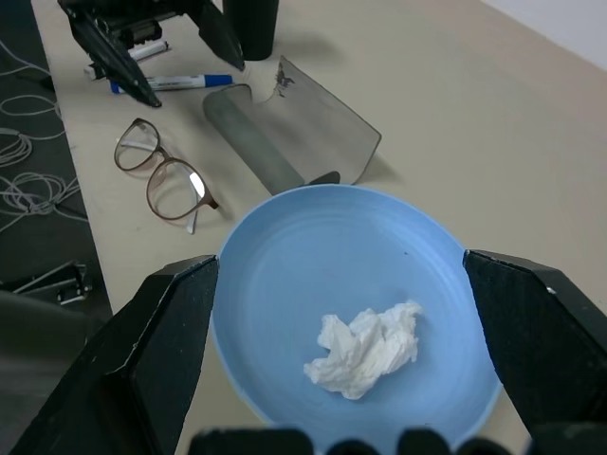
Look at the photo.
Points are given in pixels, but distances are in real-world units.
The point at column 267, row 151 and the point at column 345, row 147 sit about 3 in from each other.
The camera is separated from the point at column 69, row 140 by 13 in.
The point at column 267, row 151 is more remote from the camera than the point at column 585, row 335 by 10 in.
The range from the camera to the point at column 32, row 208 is 49 in.
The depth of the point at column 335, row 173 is 13 in.
